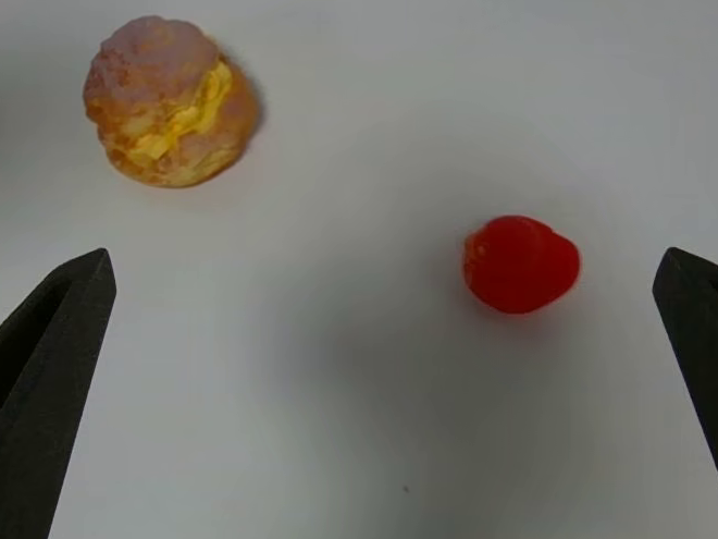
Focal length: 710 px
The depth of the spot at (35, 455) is eight centimetres.
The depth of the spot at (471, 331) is thirty-three centimetres.
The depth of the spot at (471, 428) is thirty-one centimetres.
